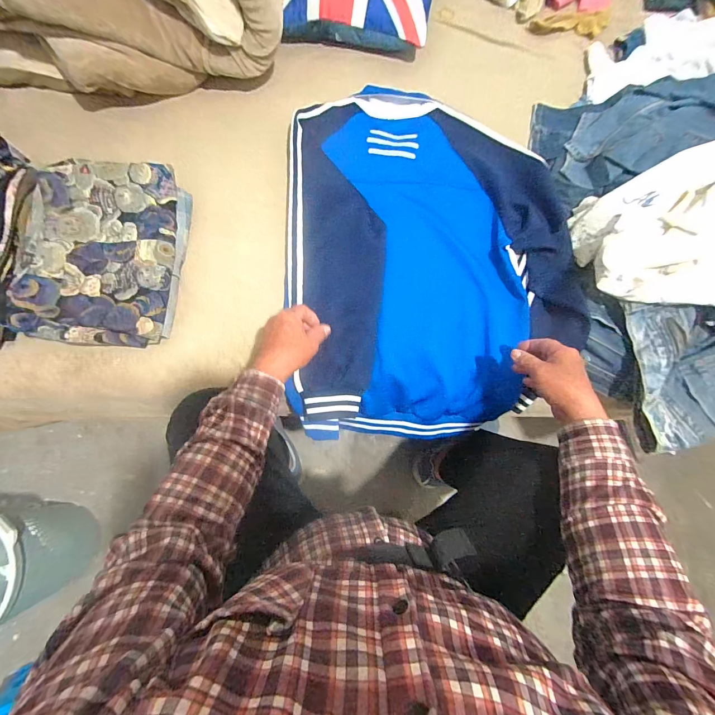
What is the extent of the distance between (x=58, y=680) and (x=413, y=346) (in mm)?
547

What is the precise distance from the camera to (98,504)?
86.1 centimetres

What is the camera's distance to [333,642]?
20.7 centimetres

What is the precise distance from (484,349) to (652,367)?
0.259 m

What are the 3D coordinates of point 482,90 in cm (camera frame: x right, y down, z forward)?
(28.9, -61.7, 76.9)

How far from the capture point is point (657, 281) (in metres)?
0.539

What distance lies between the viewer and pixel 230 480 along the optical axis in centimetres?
37.2

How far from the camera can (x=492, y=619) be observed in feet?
0.839

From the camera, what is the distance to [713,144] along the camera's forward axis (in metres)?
0.543

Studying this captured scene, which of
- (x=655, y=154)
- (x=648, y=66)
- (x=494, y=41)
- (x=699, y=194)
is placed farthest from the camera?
(x=494, y=41)

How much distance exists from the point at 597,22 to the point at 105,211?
1134mm

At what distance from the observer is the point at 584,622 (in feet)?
1.091

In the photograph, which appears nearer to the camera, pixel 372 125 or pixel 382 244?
pixel 382 244

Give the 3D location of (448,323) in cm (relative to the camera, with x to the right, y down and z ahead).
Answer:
(16.8, -6.3, 61.4)

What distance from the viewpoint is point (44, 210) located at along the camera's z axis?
0.559 m

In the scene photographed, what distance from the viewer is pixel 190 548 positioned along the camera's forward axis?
0.301 metres

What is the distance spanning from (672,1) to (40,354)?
155.8 centimetres

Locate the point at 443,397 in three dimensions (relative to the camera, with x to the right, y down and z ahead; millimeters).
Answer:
(158, 74, 610)

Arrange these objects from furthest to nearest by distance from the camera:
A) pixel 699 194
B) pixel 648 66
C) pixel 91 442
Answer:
pixel 91 442, pixel 648 66, pixel 699 194

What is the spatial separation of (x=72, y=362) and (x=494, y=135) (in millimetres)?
906

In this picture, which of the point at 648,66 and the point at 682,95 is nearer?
the point at 682,95

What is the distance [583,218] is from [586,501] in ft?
1.686

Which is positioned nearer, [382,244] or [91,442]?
[382,244]
